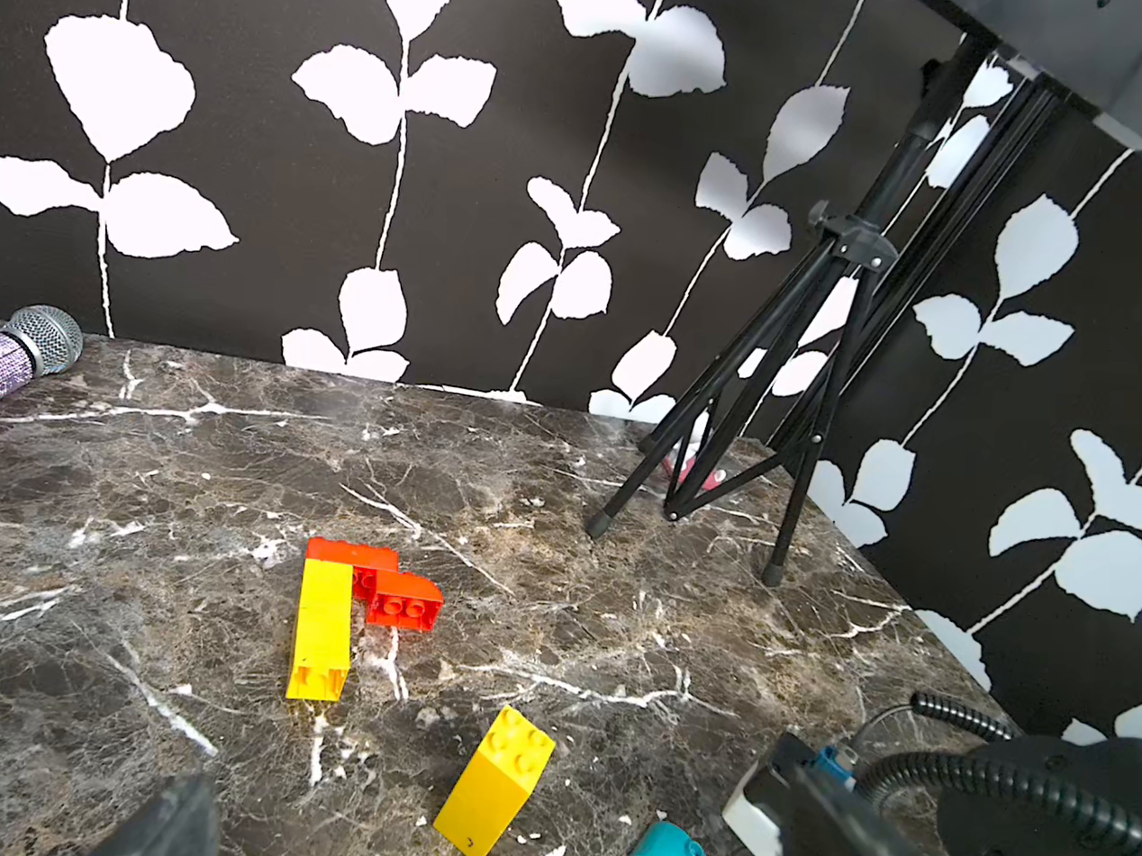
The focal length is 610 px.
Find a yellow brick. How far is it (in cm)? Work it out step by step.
Pixel: (501, 776)
Opposite edges: (467, 768), (523, 804)
Size in pixels = √((523 − 467)² + (804 − 768)²) = 67 px
True size ≈ 3.1 cm
Depth = focal length × true size ÷ size in pixels = 610 × 3.1 ÷ 67 = 28.2 cm
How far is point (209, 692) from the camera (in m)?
0.347
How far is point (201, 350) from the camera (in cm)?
61.9
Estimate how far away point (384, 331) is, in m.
0.669
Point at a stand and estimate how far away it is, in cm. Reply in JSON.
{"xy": [849, 251], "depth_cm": 48.3}
